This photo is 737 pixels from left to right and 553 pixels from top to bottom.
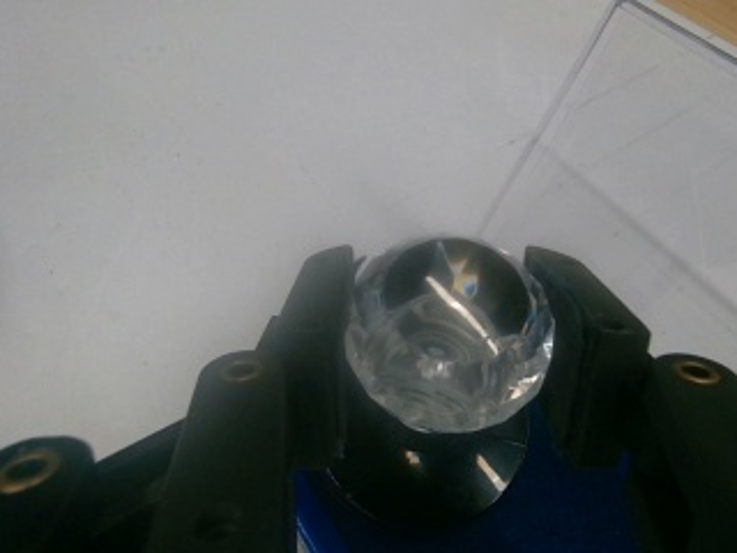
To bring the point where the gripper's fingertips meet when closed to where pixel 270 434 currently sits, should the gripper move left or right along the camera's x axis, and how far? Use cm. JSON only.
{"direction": "left", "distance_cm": 2.7}

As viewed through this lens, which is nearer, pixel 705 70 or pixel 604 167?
pixel 604 167

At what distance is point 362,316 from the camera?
3.66 inches

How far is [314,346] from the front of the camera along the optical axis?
0.078m

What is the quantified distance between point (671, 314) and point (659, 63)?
15.2 cm

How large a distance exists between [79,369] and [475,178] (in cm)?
15.6

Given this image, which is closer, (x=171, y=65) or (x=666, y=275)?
(x=666, y=275)

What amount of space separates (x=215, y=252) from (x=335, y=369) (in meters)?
0.116

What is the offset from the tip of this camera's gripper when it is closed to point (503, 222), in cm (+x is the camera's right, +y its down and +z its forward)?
(3.6, -2.9, 7.8)

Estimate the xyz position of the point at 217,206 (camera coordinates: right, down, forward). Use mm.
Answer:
(-57, -27, 195)

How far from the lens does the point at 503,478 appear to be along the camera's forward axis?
10.8 cm

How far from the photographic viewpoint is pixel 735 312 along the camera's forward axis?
0.546ft

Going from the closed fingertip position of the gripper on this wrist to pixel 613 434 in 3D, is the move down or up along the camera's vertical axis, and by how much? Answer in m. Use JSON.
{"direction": "down", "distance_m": 0.017}

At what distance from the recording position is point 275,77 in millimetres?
238

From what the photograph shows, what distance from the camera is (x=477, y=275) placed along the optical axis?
0.094m

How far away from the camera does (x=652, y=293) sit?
171 millimetres

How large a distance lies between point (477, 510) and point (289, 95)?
19.3cm

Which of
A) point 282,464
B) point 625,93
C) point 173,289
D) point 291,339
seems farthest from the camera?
point 625,93

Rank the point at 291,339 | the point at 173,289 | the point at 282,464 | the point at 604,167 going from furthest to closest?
the point at 604,167 > the point at 173,289 > the point at 291,339 > the point at 282,464

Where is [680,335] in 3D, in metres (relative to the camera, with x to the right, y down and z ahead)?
(0.105, 0.020, 0.162)

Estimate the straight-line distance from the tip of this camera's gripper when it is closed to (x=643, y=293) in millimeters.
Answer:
102

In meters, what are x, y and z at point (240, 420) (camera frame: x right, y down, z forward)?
(-0.016, 0.018, 0.065)

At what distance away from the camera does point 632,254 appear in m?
0.181

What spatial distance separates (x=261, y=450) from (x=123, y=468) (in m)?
0.022

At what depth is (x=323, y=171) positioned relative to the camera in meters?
0.204

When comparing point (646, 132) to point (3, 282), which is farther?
point (646, 132)

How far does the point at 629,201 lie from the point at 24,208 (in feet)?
0.770
